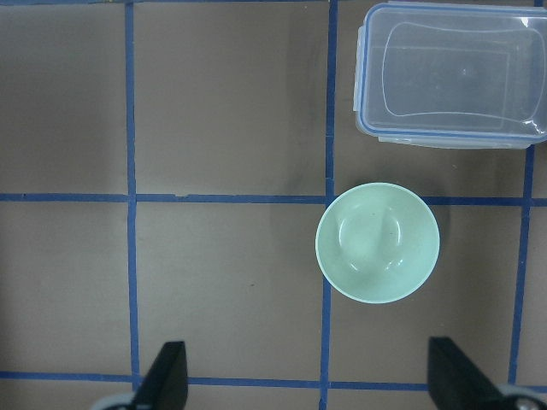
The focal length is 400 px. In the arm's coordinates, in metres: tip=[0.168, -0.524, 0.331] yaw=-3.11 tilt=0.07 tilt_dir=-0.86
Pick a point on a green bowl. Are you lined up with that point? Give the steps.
Green bowl: at (377, 238)
Going straight down, the gripper lands at: (298, 242)
Error right in the image: about 0.095 m
Error up in the image: about 0.004 m
Image right, in the arm's axes = (cos(yaw), sin(yaw)) = (cos(-3.11), sin(-3.11)) = (-1.000, -0.032)
Image up, in the arm's axes = (-sin(yaw), cos(yaw)) = (0.032, -1.000)
Move = error right * image right + error up * image up = 0.095 * (-1.000, -0.032) + 0.004 * (0.032, -1.000) = (-0.095, -0.007) m
Target = tip + move = (0.168, -0.524) + (-0.095, -0.007) = (0.073, -0.531) m
Length of the move = sqrt((-0.095)^2 + (-0.007)^2) = 0.095 m
Lined up (within 0.02 m)? 0.095 >= 0.02, so no
